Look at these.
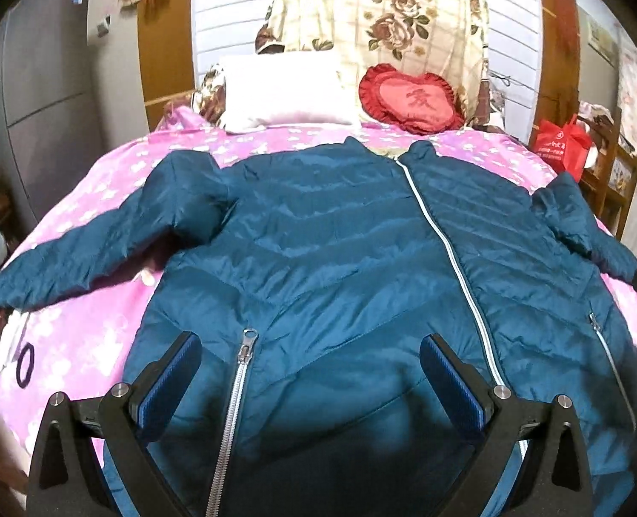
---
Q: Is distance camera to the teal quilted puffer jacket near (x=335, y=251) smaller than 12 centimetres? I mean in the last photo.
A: No.
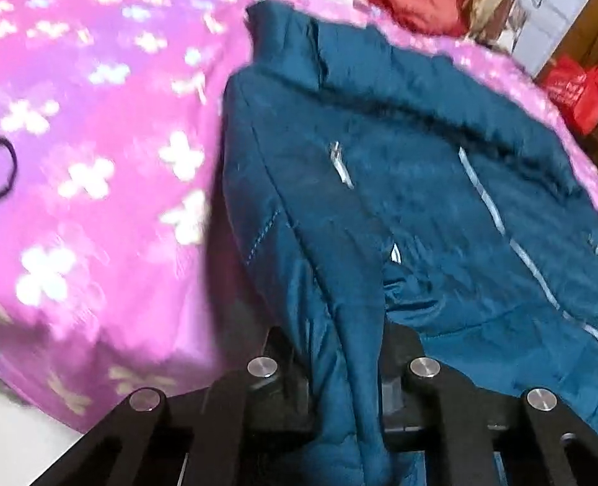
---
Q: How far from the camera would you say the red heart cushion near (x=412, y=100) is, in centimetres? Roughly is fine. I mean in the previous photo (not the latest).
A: 87 centimetres.
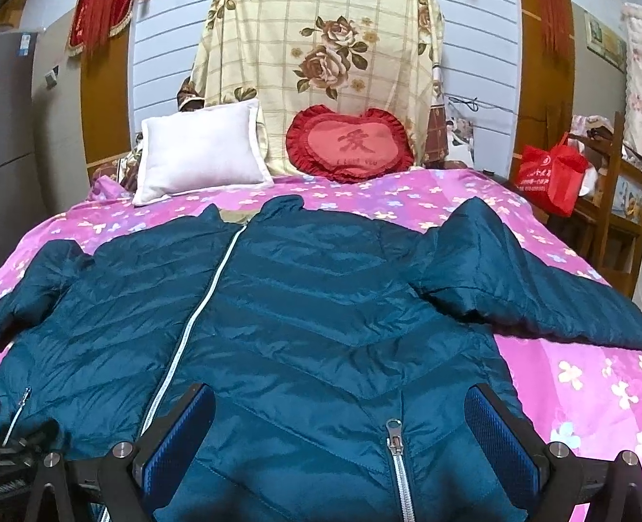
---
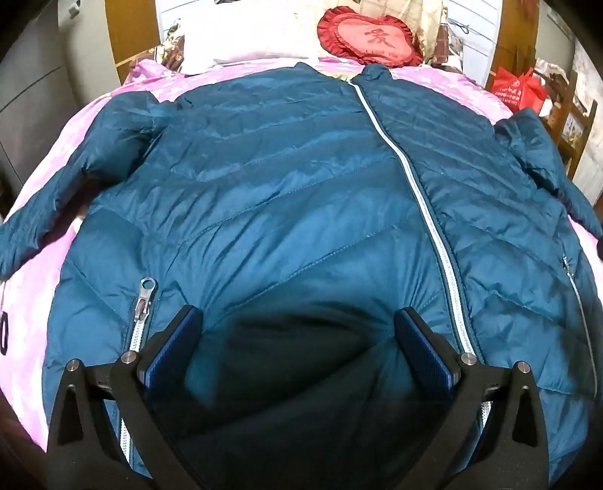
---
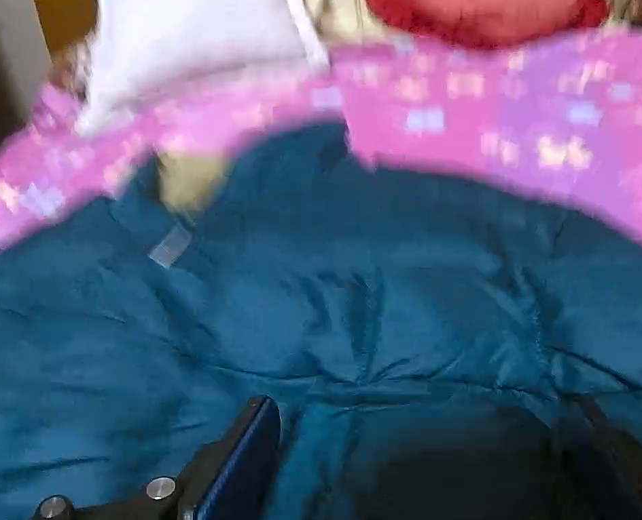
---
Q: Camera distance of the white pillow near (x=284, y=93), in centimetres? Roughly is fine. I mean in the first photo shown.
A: 70 centimetres.
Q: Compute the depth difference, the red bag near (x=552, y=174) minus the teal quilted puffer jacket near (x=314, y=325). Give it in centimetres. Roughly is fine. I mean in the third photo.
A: 60 centimetres.
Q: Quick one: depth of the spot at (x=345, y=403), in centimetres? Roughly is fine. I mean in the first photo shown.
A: 15 centimetres.
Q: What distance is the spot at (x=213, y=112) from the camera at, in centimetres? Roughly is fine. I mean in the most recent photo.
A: 49 centimetres.
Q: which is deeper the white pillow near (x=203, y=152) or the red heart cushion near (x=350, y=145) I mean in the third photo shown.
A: The red heart cushion.
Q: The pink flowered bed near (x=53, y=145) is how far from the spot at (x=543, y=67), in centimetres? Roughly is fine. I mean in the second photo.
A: 185 centimetres.
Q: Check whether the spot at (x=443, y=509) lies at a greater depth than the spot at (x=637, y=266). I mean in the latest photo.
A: No.
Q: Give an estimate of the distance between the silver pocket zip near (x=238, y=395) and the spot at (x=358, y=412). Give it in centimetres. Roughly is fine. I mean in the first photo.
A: 8 centimetres.
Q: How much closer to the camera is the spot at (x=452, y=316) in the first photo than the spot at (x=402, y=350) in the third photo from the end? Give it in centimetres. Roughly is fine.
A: 4 centimetres.
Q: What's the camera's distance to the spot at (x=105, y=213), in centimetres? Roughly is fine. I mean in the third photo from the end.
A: 70 centimetres.
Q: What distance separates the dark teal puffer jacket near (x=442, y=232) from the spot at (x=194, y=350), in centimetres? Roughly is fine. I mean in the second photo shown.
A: 20 centimetres.
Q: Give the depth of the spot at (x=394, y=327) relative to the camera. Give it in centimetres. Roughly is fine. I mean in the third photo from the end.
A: 26 centimetres.
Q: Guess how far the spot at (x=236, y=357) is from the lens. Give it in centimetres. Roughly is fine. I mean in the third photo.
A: 22 centimetres.
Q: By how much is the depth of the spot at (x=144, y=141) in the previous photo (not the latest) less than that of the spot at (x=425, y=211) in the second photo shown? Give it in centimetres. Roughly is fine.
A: 13 centimetres.
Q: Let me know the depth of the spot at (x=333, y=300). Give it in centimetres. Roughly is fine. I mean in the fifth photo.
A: 17 centimetres.
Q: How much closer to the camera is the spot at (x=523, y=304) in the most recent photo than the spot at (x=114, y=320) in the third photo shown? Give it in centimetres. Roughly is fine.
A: 10 centimetres.
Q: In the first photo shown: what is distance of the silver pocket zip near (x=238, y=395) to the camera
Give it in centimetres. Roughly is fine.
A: 14 centimetres.
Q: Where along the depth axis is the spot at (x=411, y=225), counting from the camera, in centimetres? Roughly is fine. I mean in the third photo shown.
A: 55 centimetres.
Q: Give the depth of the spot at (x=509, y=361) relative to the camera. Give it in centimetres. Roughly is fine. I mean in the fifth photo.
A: 14 centimetres.
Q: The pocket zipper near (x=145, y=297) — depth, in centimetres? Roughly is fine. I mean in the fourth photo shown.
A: 11 centimetres.
